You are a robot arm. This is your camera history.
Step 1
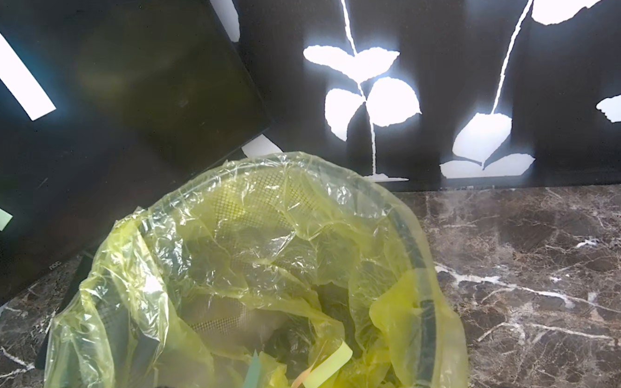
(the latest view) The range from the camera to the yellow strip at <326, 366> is 35.6 cm.
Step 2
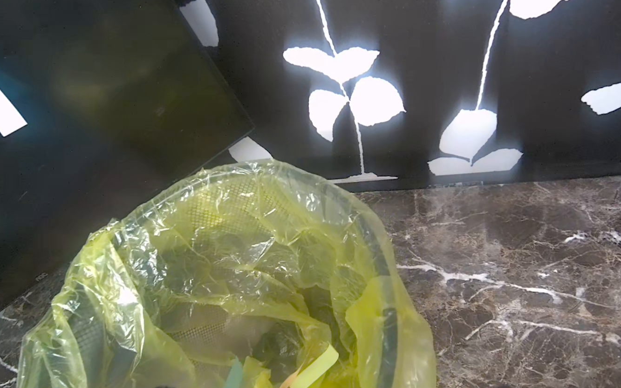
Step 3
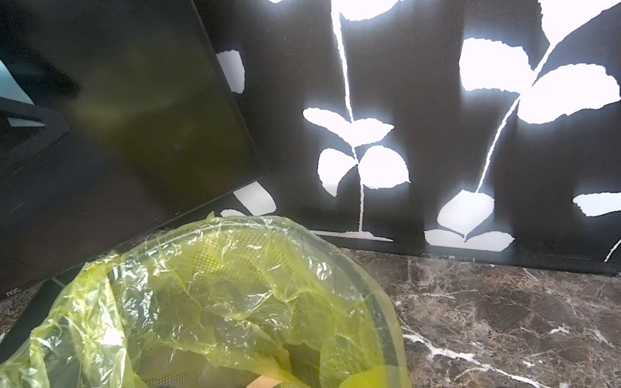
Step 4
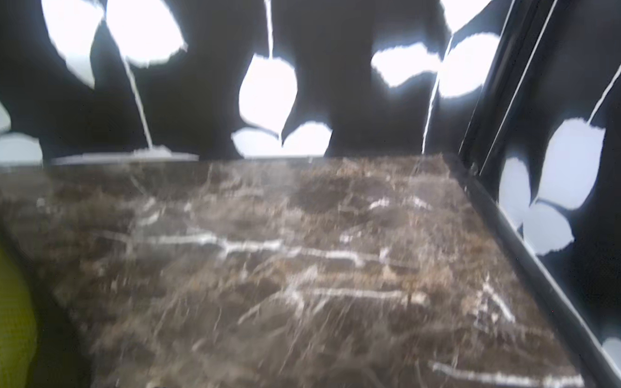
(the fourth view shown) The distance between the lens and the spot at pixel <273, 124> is 45.1 cm.
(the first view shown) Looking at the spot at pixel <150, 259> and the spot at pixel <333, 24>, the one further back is the spot at pixel <333, 24>.
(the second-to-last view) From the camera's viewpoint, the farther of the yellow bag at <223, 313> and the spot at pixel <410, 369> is the spot at pixel <410, 369>.
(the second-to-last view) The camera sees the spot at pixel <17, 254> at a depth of 33.2 cm.
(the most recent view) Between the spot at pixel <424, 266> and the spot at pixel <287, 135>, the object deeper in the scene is the spot at pixel <287, 135>.
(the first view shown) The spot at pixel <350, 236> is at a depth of 25.8 cm.
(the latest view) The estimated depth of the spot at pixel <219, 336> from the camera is 24.6 cm.
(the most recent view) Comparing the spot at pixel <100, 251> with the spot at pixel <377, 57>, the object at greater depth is the spot at pixel <377, 57>.
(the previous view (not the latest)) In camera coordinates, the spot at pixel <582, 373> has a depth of 36.3 cm.
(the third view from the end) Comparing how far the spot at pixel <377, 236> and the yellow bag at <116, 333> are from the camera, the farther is the yellow bag at <116, 333>.
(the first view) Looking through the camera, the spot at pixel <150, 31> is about 28.9 cm away.
